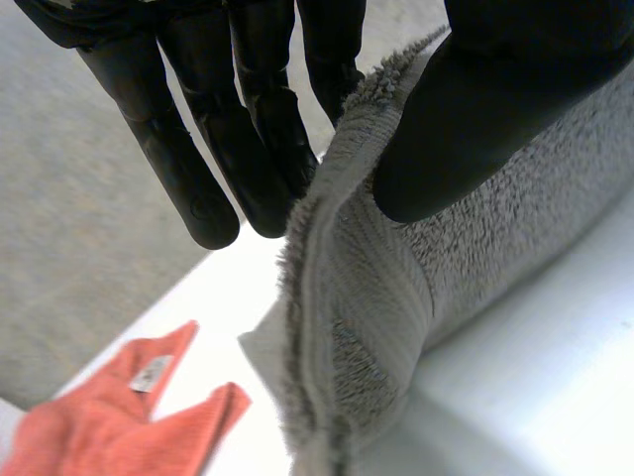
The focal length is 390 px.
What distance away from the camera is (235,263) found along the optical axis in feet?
1.943

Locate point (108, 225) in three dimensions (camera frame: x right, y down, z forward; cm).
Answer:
(-33.7, -2.5, 62.2)

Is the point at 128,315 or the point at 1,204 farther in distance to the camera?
the point at 128,315

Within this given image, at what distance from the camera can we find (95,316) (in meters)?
0.638

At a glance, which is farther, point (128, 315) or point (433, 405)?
point (128, 315)

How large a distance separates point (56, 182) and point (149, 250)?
0.548ft

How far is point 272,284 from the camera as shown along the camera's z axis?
46.9cm

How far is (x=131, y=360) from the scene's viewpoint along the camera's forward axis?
50.1cm

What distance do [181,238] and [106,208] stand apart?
0.415ft

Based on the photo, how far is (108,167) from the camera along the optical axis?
1.989 feet

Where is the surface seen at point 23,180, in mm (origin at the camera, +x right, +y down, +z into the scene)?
(-427, -87, 558)

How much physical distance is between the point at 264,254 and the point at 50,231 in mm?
336

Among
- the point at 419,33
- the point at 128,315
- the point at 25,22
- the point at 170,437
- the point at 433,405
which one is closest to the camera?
the point at 433,405

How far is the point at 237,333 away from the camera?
0.429 meters

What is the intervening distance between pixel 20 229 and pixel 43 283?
0.087m

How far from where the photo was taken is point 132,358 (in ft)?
1.653

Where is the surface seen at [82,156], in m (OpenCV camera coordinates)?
(-0.358, -0.130, 0.587)

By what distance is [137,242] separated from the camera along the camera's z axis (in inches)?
25.45

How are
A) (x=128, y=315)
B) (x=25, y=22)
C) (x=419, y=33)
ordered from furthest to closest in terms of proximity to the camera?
1. (x=419, y=33)
2. (x=128, y=315)
3. (x=25, y=22)

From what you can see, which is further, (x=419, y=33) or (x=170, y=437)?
(x=419, y=33)

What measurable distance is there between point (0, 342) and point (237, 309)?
0.404 m

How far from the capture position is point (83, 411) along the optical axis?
38.9 cm

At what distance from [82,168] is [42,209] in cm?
8.5
